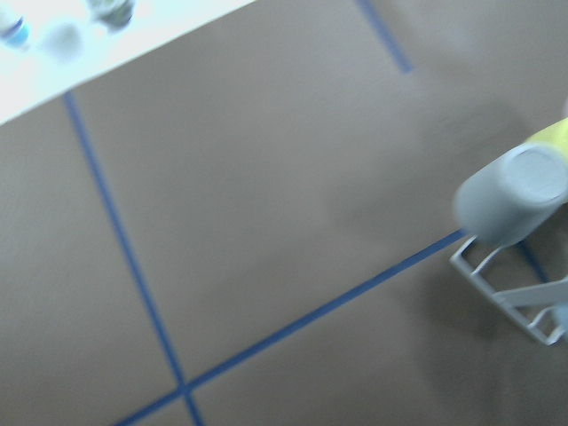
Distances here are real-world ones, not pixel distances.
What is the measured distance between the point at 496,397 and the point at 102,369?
0.436 metres

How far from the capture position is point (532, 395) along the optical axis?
43.4 cm

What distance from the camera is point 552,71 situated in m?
0.536

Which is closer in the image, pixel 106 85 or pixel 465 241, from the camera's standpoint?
pixel 465 241

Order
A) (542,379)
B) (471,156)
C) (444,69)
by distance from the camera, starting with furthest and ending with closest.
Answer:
(444,69), (471,156), (542,379)

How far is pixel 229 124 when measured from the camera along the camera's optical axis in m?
0.548

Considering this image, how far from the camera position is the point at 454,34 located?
56.2 centimetres

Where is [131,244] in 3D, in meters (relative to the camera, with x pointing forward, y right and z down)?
(0.512, -0.189, 0.036)

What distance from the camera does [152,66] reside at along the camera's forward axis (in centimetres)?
58.1

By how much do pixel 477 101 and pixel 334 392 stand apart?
0.401 metres

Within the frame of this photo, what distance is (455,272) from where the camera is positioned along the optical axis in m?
0.476

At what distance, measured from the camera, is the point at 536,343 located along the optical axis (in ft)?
1.467

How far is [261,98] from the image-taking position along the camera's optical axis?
555mm

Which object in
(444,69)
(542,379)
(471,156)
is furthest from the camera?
(444,69)

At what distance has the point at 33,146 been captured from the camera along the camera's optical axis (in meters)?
0.561

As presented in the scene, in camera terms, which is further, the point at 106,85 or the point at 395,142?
the point at 106,85

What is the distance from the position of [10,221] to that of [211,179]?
267 mm

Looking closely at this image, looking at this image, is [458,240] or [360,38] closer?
[458,240]

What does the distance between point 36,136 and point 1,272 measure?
188mm

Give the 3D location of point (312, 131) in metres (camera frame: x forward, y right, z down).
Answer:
(0.537, 0.037, -0.109)

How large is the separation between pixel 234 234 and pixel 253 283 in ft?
0.211

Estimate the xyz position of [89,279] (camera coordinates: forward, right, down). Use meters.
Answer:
(0.503, -0.238, 0.078)

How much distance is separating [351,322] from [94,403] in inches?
12.01
